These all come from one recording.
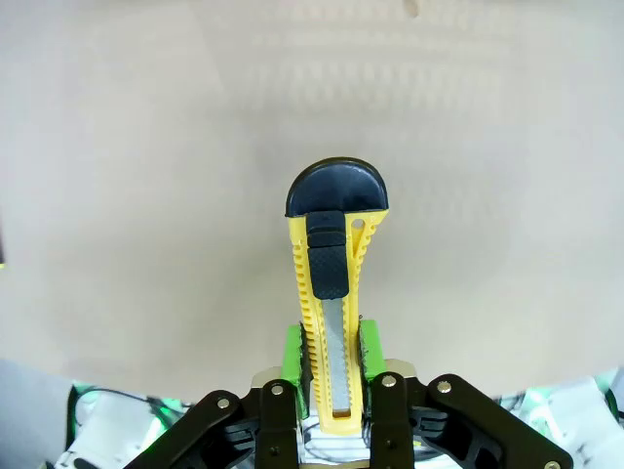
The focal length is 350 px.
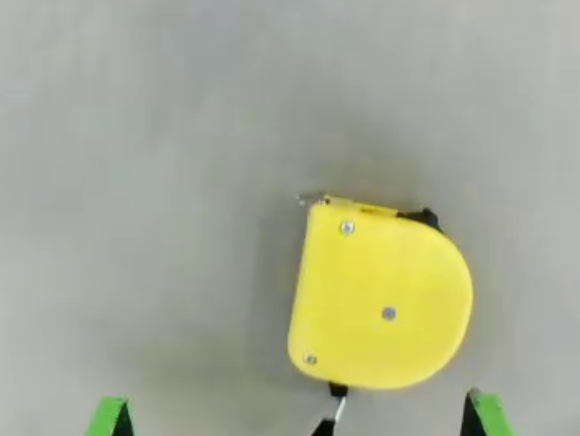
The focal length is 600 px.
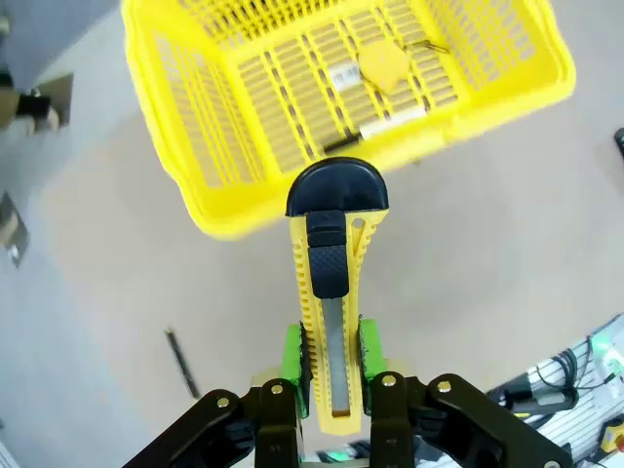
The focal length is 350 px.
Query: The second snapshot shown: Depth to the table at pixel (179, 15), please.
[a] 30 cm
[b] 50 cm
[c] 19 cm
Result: [c] 19 cm
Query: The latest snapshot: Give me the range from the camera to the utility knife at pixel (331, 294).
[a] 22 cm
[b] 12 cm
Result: [b] 12 cm
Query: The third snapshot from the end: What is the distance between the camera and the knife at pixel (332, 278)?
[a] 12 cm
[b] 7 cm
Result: [a] 12 cm
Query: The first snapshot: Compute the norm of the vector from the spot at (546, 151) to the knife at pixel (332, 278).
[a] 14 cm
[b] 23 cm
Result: [b] 23 cm
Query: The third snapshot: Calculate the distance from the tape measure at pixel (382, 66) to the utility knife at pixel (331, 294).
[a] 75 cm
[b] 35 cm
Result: [b] 35 cm
